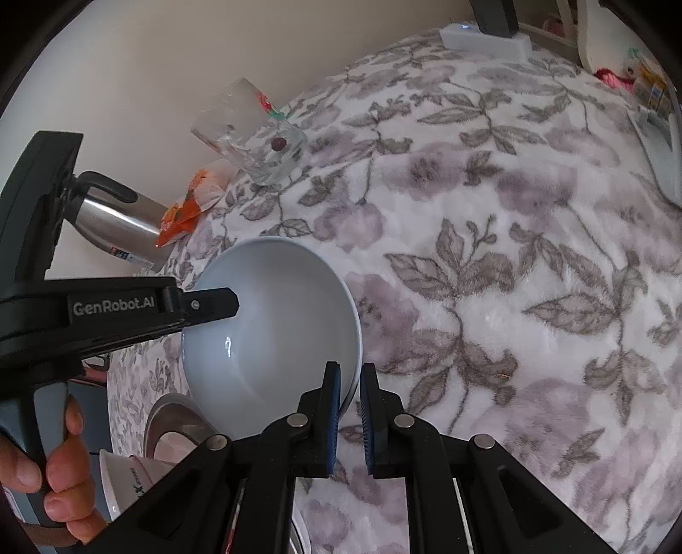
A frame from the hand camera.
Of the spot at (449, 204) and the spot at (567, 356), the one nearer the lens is the spot at (567, 356).
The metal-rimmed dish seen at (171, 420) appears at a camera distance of 16.8 centimeters.
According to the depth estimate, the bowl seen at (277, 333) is 15.5 centimeters from the camera.
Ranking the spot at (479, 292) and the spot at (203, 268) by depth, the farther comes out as the spot at (203, 268).
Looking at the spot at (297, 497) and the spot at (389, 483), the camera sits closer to the spot at (389, 483).
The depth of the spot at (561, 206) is 11.5 centimeters.
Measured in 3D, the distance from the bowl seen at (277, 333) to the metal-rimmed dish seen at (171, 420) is 13.4 centimeters.
